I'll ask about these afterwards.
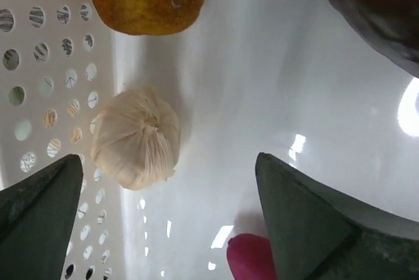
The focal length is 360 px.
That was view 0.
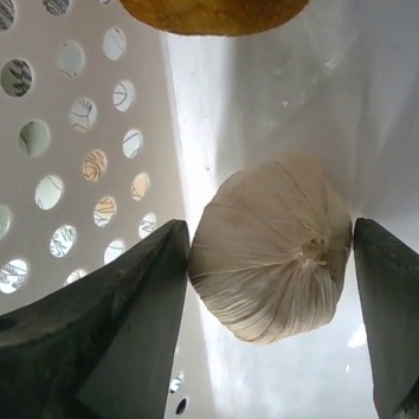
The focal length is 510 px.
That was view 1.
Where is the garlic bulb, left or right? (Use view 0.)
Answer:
Left.
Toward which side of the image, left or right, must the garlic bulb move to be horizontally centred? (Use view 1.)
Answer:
Left.
